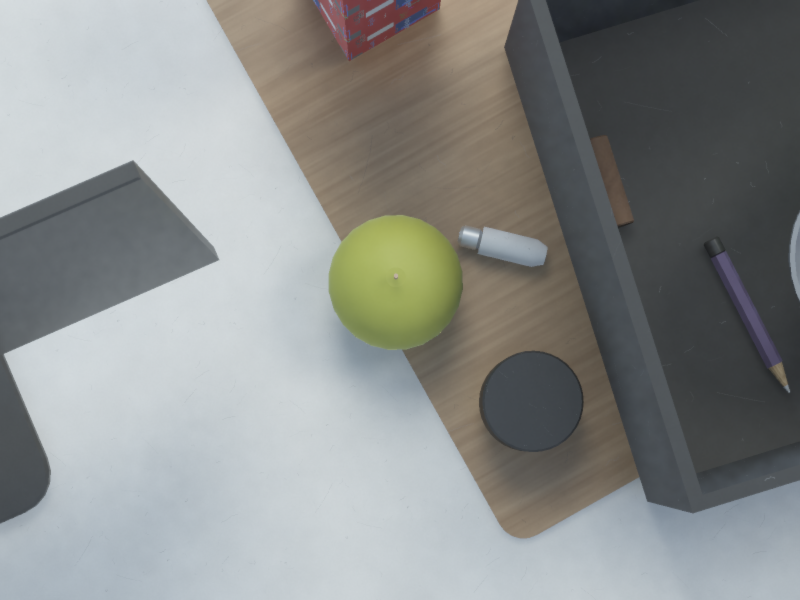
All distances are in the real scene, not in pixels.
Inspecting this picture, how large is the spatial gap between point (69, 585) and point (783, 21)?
572mm

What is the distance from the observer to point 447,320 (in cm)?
108.7

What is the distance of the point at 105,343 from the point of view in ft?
3.73

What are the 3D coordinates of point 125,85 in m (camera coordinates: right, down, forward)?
(-0.174, -0.136, 1.149)

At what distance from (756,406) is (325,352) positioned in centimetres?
27.2

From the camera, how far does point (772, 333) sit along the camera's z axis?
113.4 cm

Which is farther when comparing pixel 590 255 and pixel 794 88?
pixel 794 88

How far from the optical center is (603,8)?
1081 mm

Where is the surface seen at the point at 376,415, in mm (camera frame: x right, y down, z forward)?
(-15, 72, 1135)

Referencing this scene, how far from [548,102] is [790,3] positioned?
0.22 m

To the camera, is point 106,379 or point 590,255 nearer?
point 590,255

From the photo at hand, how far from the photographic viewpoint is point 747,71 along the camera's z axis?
114.7 cm

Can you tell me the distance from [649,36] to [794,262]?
0.669 feet

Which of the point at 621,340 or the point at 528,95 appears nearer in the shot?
the point at 621,340

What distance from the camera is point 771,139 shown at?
1.14 meters

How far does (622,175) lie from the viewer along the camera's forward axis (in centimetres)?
114.1

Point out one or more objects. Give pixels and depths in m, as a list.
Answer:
- pencil (746,309): 1.125 m
- cylinder (531,401): 1.088 m

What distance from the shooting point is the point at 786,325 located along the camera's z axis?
113.5cm
